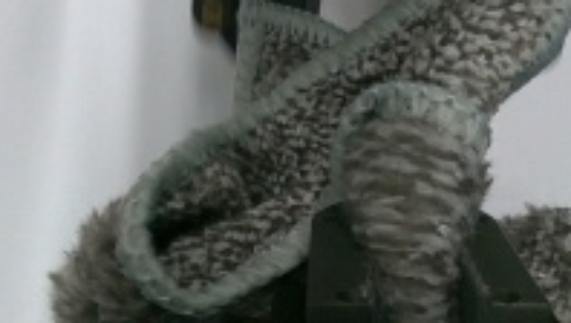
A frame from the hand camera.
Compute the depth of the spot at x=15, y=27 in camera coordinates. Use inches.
9.1
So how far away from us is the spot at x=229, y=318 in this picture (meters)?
0.104
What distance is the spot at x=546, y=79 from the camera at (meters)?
0.202
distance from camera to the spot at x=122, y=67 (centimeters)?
22.1
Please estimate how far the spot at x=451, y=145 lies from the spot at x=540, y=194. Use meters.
0.116
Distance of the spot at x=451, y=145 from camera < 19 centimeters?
yes
